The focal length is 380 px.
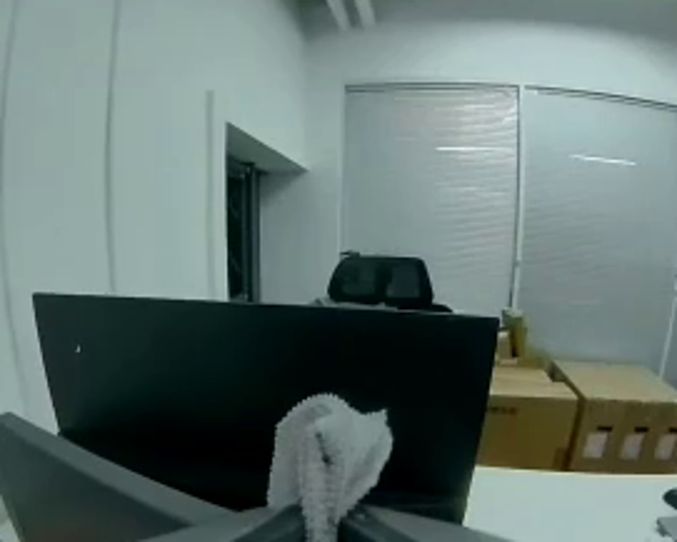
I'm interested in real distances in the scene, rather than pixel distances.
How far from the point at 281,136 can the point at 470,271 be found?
1473 mm

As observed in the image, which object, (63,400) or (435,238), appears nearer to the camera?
(63,400)

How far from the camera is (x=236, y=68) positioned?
5.265 feet

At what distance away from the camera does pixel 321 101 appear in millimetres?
2596

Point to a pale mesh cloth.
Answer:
(326, 450)

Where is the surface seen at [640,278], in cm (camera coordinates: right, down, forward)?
(206.0, -0.4, 221.9)

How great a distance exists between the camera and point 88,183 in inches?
33.97

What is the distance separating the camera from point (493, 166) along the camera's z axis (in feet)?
7.895

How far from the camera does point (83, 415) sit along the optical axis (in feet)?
1.527

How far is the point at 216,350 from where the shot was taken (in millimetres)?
417

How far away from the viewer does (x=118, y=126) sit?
95.2 centimetres

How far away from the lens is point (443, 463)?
384mm

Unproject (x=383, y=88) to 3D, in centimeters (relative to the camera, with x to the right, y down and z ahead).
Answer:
(31.1, -126.1, 252.7)

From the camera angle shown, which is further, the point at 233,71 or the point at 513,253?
the point at 513,253

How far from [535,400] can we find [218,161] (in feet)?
6.209

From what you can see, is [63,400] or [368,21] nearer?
[63,400]

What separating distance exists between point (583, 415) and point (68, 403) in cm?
219.3

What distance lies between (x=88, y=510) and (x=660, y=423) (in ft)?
8.288
